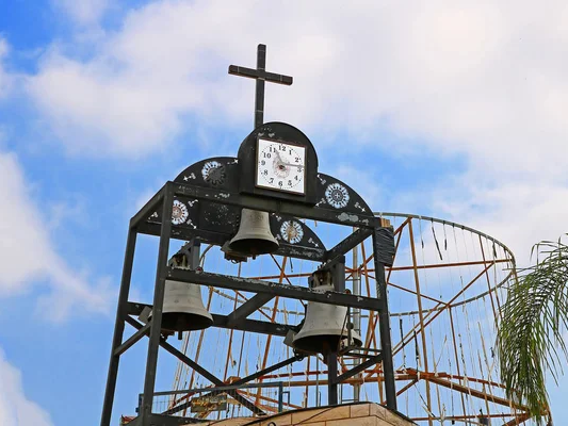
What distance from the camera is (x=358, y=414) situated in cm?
1422

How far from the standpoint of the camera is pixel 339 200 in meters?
17.4

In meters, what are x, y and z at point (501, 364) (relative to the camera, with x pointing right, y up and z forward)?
(3.15, -2.20, 13.99)

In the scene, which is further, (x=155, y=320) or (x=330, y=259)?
(x=330, y=259)

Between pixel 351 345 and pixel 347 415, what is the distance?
297 centimetres

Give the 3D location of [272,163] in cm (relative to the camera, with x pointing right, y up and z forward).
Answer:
(-21, 87, 1692)

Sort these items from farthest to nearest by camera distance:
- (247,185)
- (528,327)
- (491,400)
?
(491,400) → (247,185) → (528,327)

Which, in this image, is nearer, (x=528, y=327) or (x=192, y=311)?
(x=528, y=327)

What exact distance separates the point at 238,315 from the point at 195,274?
8.60 feet

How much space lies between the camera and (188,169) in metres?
16.5

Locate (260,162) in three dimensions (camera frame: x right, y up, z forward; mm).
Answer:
(-408, 881, 16828)

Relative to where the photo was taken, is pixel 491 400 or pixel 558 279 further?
pixel 491 400

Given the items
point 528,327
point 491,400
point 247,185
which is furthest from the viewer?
point 491,400

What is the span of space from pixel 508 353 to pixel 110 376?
274 inches

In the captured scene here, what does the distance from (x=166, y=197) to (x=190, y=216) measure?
207cm

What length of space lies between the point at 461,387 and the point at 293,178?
12.2 meters

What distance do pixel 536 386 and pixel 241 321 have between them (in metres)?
6.38

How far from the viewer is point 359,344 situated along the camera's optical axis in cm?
1806

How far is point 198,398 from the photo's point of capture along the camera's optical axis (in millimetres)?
16220

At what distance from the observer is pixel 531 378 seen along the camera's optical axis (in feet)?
45.3

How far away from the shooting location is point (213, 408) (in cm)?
1656

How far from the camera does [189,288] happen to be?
55.8ft

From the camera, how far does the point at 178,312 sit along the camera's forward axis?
16642 mm
